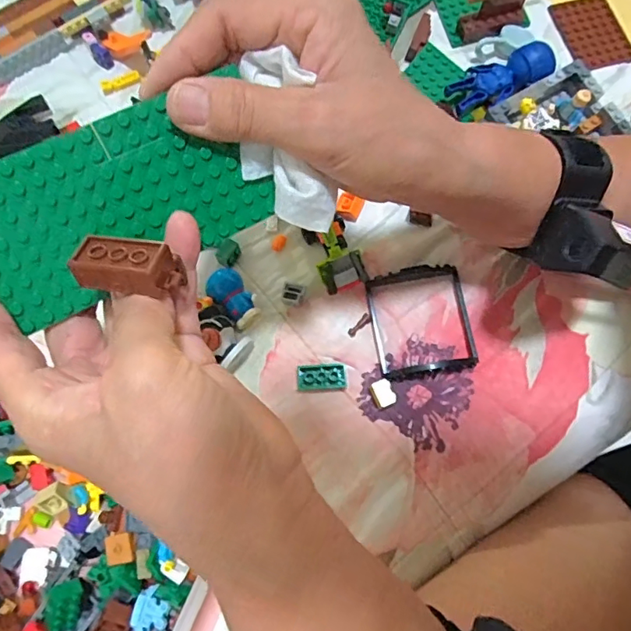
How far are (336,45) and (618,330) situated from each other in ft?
0.912

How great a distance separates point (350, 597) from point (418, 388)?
18.4cm

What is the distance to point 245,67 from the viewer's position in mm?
211

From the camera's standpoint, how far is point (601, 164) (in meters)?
0.268

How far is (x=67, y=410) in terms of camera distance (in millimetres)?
164

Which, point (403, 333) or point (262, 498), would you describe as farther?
point (403, 333)

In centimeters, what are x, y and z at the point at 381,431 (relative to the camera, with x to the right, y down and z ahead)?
(4.3, 7.6, 32.8)

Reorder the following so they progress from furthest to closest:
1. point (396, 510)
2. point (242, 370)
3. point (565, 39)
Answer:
1. point (565, 39)
2. point (242, 370)
3. point (396, 510)

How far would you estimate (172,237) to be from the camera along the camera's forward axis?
0.659 feet

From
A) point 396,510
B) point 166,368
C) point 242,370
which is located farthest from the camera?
point 242,370

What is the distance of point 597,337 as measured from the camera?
0.346 meters

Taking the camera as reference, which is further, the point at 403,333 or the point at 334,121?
the point at 403,333

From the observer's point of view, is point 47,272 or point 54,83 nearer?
point 47,272

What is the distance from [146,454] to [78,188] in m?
0.115

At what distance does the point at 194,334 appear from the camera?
0.211 m

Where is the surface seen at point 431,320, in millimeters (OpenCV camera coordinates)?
(79, 3, 344)

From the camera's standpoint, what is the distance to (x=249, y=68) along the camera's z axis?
211 millimetres

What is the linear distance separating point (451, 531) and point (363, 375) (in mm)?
112

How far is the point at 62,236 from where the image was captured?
203mm

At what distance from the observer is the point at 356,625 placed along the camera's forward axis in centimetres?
16.2

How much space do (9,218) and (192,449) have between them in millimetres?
124

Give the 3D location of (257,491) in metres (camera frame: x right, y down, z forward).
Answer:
(-0.018, 0.054, 0.155)
